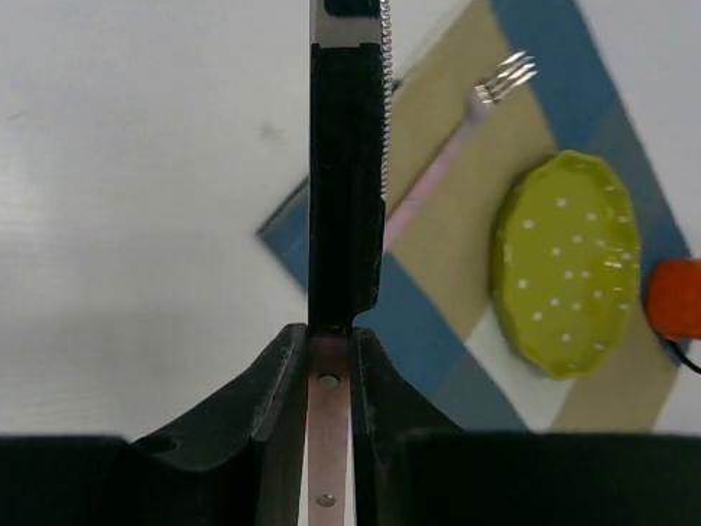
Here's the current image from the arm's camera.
Input: What is the Euclidean distance between the surface at <641, 392> and the surface at <62, 340>? Reply in plain English.
Output: 549mm or so.
Input: Please tell me the depth of the surface at <62, 340> as seen from the camera. Reply in plain English.
Output: Close to 272mm.
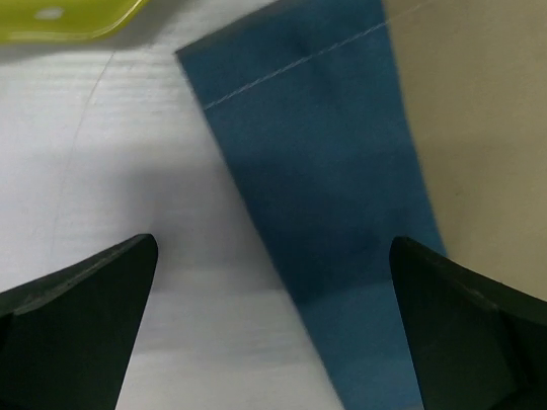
Input: What is the Euclidean distance between the surface at <197, 334> and the surface at <236, 150>? Reply in plain English.
Output: 79mm or so.
Input: Please tell me the depth of the surface at <427, 128> as seen from the camera. Reply in plain English.
Output: Close to 143mm.
